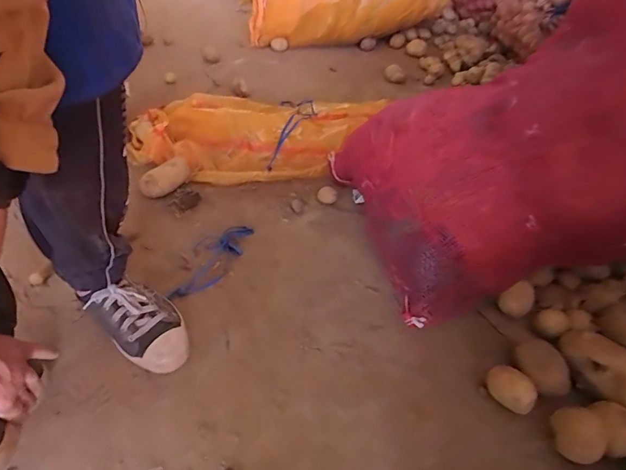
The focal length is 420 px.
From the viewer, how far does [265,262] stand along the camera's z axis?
28.82 inches

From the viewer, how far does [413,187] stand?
632mm

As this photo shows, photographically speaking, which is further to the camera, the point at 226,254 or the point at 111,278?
the point at 226,254

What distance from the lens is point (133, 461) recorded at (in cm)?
47.2

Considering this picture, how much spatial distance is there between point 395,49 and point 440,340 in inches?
48.64

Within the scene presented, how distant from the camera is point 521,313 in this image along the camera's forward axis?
661 mm

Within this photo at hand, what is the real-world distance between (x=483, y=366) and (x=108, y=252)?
529mm

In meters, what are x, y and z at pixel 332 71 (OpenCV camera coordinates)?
(0.062, -0.533, 1.360)

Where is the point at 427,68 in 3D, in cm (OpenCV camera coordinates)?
(37.2, -54.8, 139.4)

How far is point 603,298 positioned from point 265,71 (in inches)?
46.50

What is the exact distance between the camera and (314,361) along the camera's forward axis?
599 millimetres

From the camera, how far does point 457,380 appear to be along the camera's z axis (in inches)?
23.56

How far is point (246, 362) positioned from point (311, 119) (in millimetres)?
622

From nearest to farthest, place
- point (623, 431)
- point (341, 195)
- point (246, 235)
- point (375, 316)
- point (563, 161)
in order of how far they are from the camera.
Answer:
point (623, 431) < point (563, 161) < point (375, 316) < point (246, 235) < point (341, 195)

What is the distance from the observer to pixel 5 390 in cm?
37.7

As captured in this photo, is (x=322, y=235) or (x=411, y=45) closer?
(x=322, y=235)

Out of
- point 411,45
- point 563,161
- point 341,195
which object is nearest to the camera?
point 563,161

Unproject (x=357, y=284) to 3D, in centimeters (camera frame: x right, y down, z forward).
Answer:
(7.4, 8.4, 71.1)

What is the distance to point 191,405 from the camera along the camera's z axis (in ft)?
1.738

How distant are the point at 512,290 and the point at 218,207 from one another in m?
0.527

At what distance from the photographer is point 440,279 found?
61.0 centimetres

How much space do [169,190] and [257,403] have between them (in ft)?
1.477

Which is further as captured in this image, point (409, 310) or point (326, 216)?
point (326, 216)
